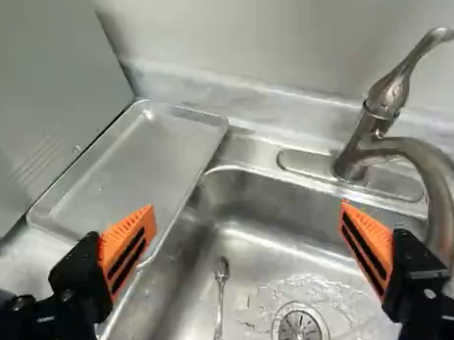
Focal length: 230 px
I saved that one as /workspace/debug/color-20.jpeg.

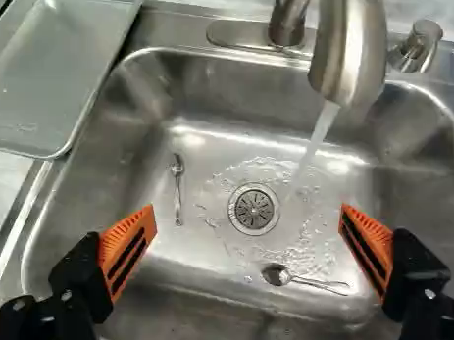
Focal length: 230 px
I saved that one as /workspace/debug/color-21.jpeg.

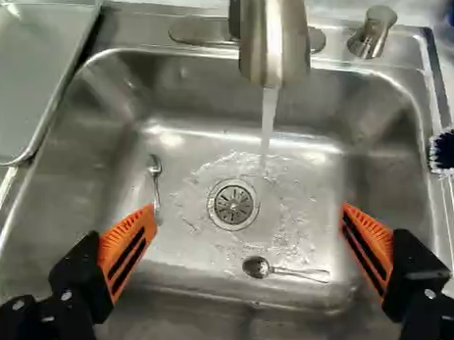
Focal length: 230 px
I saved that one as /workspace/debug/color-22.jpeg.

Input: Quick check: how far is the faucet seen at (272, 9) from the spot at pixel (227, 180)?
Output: about 41.6 cm
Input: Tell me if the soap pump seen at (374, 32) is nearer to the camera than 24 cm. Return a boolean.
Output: false
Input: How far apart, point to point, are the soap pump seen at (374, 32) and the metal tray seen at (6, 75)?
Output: about 58.2 cm
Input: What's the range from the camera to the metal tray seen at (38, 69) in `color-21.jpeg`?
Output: about 39.3 cm
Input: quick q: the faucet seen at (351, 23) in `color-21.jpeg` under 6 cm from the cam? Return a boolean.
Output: false
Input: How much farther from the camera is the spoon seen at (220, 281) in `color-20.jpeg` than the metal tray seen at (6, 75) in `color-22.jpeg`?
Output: 14.2 cm
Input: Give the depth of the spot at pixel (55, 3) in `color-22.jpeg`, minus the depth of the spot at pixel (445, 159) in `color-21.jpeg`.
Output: 11.4 cm
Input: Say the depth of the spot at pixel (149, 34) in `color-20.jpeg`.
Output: about 47.1 cm
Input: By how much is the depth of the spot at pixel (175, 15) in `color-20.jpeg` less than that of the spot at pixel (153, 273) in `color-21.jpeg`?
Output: 7.2 cm
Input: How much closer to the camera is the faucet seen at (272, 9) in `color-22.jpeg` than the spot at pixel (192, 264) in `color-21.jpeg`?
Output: 35.6 cm
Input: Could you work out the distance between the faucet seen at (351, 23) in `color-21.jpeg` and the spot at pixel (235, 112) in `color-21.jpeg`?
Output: about 37.2 cm
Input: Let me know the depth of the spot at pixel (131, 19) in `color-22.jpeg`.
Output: about 41.1 cm
